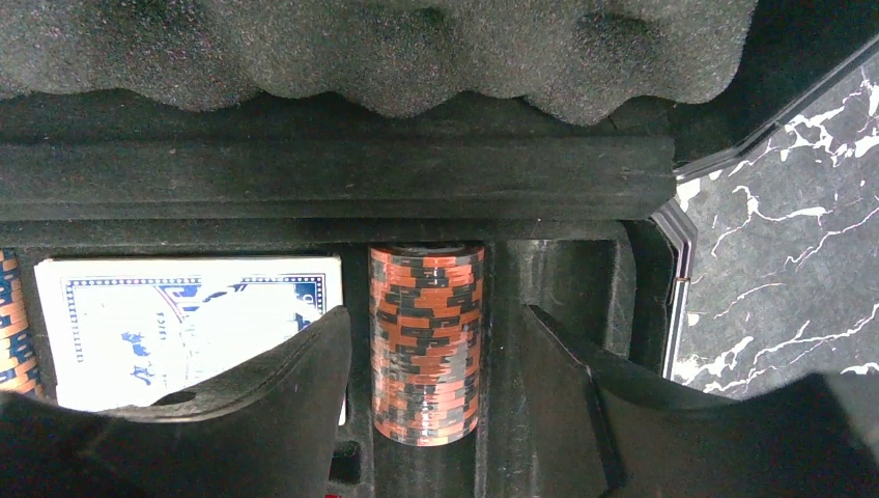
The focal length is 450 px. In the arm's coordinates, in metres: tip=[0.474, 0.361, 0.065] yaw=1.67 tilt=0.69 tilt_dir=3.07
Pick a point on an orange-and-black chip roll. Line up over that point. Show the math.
Orange-and-black chip roll: pixel (428, 342)
Going straight down, the gripper lands at: (434, 311)
Offset right in the image ≈ -0.003 m
Offset up in the image ≈ -0.009 m
Image right, in the arm's axes = (cos(yaw), sin(yaw)) = (cos(1.67), sin(1.67)) = (-0.099, 0.995)
Image up, in the arm's axes = (-sin(yaw), cos(yaw)) = (-0.995, -0.099)
Move = offset right · image right + offset up · image up = -0.003 · (-0.099, 0.995) + (-0.009) · (-0.995, -0.099) = (0.009, -0.002) m
Target = tip + move = (0.474, 0.361) + (0.009, -0.002) = (0.483, 0.359) m
Length of the move = √(0.009² + (-0.002)²) = 0.009 m
Lined up already (within 0.02 m)? 0.009 < 0.02, so yes
